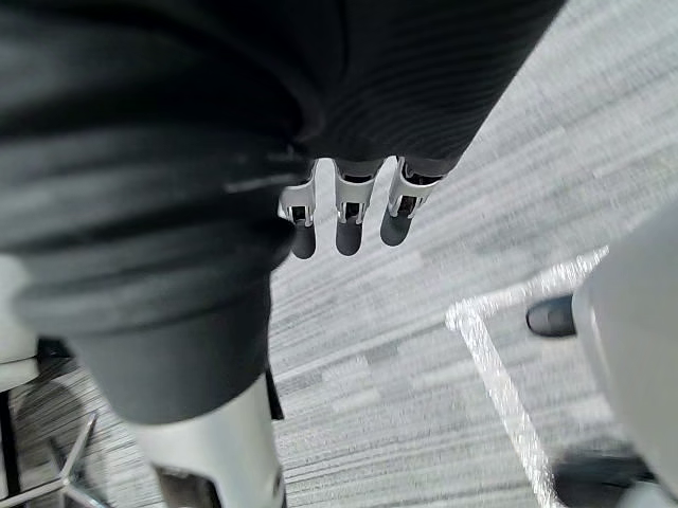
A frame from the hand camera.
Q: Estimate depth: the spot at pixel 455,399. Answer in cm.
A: 56.7cm
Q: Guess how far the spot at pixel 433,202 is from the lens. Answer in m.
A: 0.591m
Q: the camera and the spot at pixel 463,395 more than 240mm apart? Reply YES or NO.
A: YES
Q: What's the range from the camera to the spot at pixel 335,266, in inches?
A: 26.9in
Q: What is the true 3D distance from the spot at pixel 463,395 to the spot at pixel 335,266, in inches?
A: 13.4in
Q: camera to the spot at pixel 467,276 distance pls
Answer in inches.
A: 22.2in
